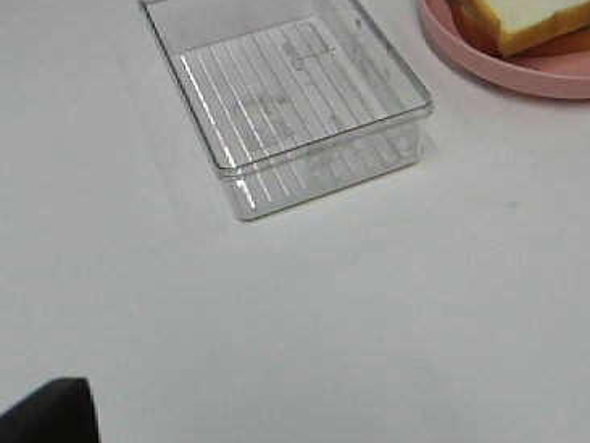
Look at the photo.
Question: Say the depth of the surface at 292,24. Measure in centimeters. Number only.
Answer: 59.5

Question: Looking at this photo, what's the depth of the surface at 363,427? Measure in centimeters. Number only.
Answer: 37.9

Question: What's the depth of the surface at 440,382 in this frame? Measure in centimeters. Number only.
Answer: 39.0

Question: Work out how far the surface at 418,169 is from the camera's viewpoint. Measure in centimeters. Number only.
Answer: 48.8

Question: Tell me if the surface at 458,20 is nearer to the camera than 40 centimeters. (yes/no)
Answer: No.

